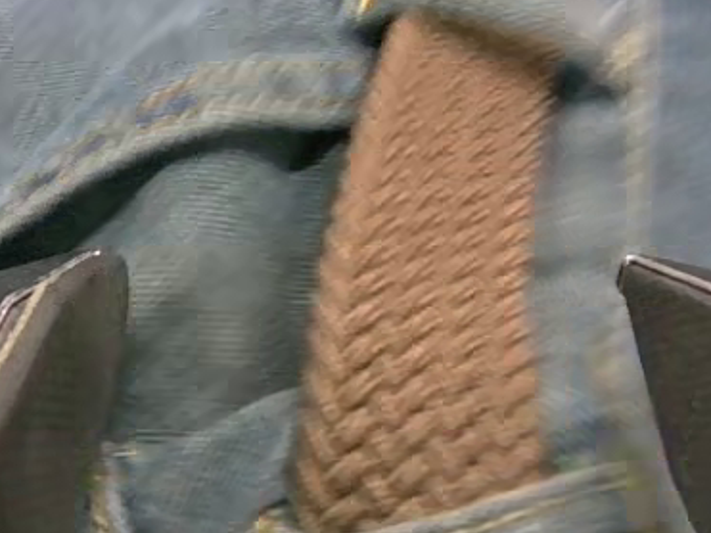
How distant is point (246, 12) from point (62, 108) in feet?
0.112

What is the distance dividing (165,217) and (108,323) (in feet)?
0.089

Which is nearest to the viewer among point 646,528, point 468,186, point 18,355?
point 18,355

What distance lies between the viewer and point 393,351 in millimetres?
99

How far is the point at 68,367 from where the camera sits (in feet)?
0.241

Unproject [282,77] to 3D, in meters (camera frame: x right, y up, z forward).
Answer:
(-0.012, 0.030, 0.120)

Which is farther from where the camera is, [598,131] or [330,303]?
[598,131]

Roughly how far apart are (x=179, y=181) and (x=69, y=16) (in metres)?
0.043

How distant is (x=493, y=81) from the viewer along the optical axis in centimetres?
12.8

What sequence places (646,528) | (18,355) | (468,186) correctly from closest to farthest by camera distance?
(18,355)
(646,528)
(468,186)

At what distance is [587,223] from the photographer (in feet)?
0.398

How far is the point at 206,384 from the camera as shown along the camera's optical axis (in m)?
0.102

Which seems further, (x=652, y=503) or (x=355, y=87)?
(x=355, y=87)

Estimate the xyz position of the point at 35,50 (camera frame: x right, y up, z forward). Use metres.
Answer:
(-0.054, 0.036, 0.124)

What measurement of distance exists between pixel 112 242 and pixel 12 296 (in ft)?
0.114

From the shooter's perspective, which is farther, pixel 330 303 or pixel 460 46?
pixel 460 46

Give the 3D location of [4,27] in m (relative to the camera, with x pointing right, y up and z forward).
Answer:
(-0.060, 0.041, 0.125)

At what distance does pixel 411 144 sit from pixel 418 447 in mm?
47

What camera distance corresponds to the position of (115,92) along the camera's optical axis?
0.386ft

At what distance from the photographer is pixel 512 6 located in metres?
0.129

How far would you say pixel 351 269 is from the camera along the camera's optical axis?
0.339 feet

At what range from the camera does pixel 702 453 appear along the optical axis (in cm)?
8.2

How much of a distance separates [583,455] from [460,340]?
0.82 inches
